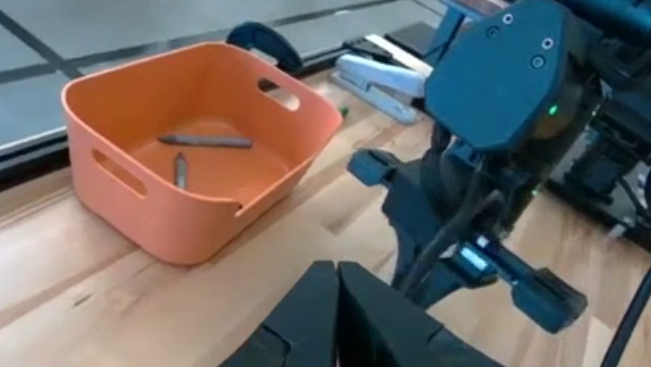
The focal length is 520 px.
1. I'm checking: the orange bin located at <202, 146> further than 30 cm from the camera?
yes
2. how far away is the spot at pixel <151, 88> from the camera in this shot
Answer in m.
About 0.417 m from the camera.
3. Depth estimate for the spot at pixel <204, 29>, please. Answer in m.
2.819 m, roughly.
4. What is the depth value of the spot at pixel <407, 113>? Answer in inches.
Looks like 26.6 in.
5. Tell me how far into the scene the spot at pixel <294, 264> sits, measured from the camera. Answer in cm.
Somewhere near 39.8 cm.
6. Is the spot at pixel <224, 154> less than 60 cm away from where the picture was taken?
yes
